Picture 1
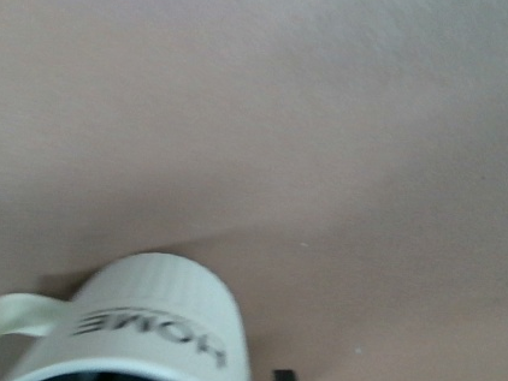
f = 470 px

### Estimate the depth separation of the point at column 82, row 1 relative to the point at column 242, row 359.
2.7cm

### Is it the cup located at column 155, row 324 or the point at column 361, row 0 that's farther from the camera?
the point at column 361, row 0

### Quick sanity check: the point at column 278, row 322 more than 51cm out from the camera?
no

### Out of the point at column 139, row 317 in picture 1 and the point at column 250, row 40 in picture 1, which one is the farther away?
the point at column 250, row 40 in picture 1

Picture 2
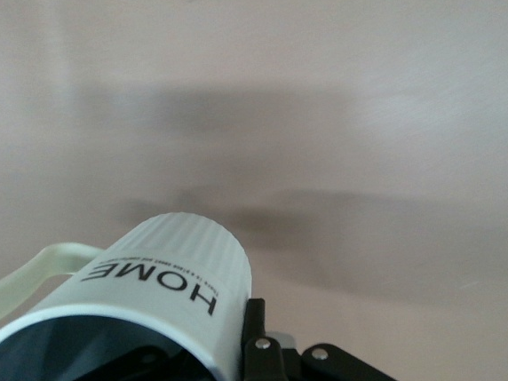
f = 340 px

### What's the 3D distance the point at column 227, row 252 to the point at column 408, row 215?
15.4cm

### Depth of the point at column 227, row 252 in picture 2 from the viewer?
16.3cm

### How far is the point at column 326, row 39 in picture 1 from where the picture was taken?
20.0cm

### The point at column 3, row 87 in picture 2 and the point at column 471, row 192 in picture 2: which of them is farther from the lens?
the point at column 3, row 87 in picture 2

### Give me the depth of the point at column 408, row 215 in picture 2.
25.0cm

